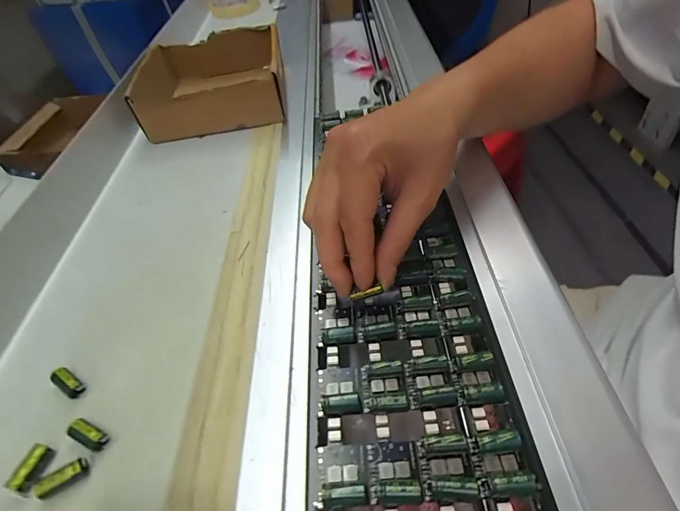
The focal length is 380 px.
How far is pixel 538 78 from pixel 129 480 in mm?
396

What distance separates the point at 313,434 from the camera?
7.99 inches

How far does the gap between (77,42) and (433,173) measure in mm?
734

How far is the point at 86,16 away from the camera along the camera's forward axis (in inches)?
23.86

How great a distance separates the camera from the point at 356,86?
71.7 centimetres

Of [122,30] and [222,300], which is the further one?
[122,30]

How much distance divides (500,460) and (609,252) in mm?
1438

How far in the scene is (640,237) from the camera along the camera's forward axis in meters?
1.26

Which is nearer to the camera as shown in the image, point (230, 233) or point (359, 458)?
point (359, 458)

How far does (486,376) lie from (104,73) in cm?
86.5

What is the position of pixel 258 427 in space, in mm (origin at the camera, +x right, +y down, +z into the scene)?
(-43, 90, 198)

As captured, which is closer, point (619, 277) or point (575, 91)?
point (575, 91)

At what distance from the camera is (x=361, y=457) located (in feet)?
0.63

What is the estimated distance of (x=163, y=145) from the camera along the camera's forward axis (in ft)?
1.29

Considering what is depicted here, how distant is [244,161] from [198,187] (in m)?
0.05

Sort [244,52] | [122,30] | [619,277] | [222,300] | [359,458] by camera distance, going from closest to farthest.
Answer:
[359,458] < [222,300] < [244,52] < [122,30] < [619,277]

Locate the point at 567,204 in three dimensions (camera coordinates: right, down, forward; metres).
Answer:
(0.800, -0.180, 1.327)

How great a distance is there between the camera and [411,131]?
0.713 feet

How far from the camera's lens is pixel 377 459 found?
0.19m

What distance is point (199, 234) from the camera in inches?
12.10

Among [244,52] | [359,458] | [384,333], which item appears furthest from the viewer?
[244,52]

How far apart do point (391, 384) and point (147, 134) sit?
0.35m

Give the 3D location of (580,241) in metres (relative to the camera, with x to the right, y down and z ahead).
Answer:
(0.854, -0.051, 1.341)
